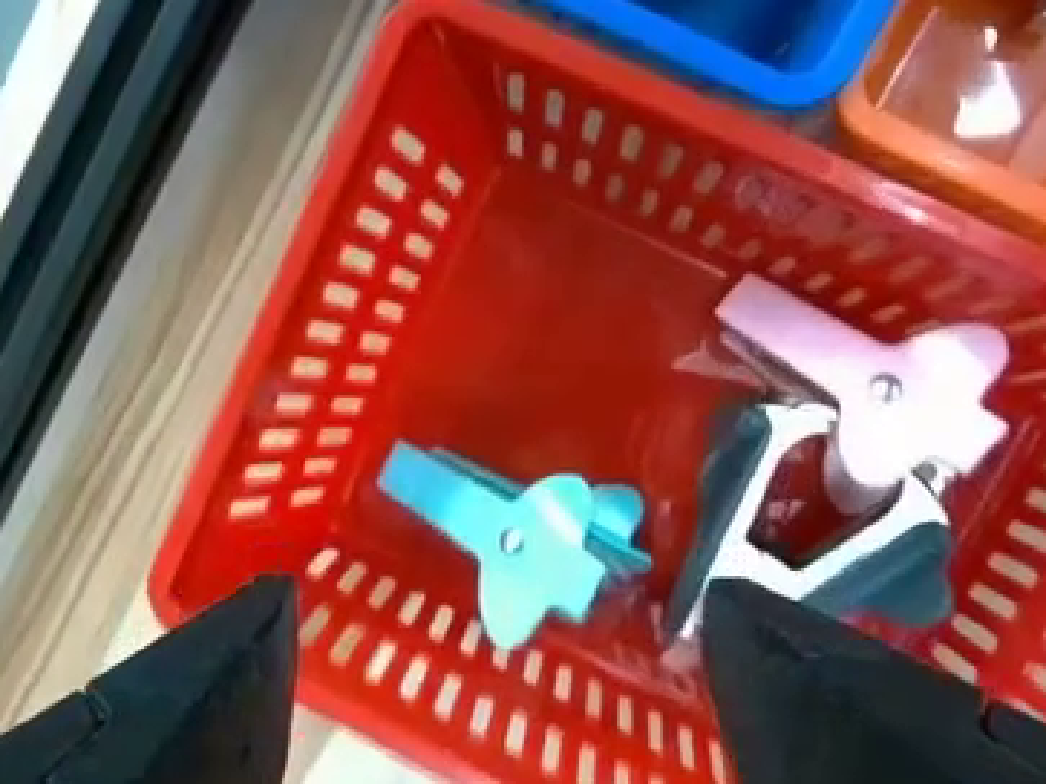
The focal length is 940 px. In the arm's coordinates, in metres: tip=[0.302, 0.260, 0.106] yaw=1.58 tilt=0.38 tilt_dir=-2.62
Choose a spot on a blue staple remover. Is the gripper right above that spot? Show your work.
Blue staple remover: at (514, 534)
Going straight down, the gripper lands at: (548, 581)
Offset right in the image ≈ -0.006 m
Offset up in the image ≈ 0.008 m
Image right, in the arm's axes = (cos(yaw), sin(yaw)) = (cos(1.58), sin(1.58)) = (-0.009, 1.000)
Image up, in the arm's axes = (-sin(yaw), cos(yaw)) = (-1.000, -0.009)
Move = offset right × image right + offset up × image up = -0.006 × (-0.009, 1.000) + 0.008 × (-1.000, -0.009) = (-0.008, -0.006) m
Target = tip + move = (0.302, 0.260) + (-0.008, -0.006) = (0.294, 0.254) m
Distance to move = √((-0.008)² + (-0.006)²) = 0.010 m
Lined up (within 0.02 m)? 0.010 < 0.02, so yes
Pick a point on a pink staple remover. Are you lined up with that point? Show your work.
Pink staple remover: at (854, 425)
Going straight down, the gripper lands at: (548, 581)
Offset right in the image ≈ 0.050 m
Offset up in the image ≈ 0.027 m
Image right, in the arm's axes = (cos(yaw), sin(yaw)) = (cos(1.58), sin(1.58)) = (-0.009, 1.000)
Image up, in the arm's axes = (-sin(yaw), cos(yaw)) = (-1.000, -0.009)
Move = offset right × image right + offset up × image up = 0.050 × (-0.009, 1.000) + 0.027 × (-1.000, -0.009) = (-0.027, 0.050) m
Target = tip + move = (0.302, 0.260) + (-0.027, 0.050) = (0.275, 0.310) m
Distance to move = √((-0.027)² + 0.050²) = 0.057 m
Lined up (within 0.02 m)? 0.057 ≥ 0.02, so no
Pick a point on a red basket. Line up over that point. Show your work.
Red basket: at (364, 381)
Going straight down, the gripper lands at: (548, 581)
Offset right in the image ≈ -0.040 m
Offset up in the image ≈ 0.037 m
Image right, in the arm's axes = (cos(yaw), sin(yaw)) = (cos(1.58), sin(1.58)) = (-0.009, 1.000)
Image up, in the arm's axes = (-sin(yaw), cos(yaw)) = (-1.000, -0.009)
Move = offset right × image right + offset up × image up = -0.040 × (-0.009, 1.000) + 0.037 × (-1.000, -0.009) = (-0.037, -0.040) m
Target = tip + move = (0.302, 0.260) + (-0.037, -0.040) = (0.265, 0.220) m
Distance to move = √((-0.037)² + (-0.040)²) = 0.054 m
Already lined up (within 0.02 m)? 0.054 ≥ 0.02, so no
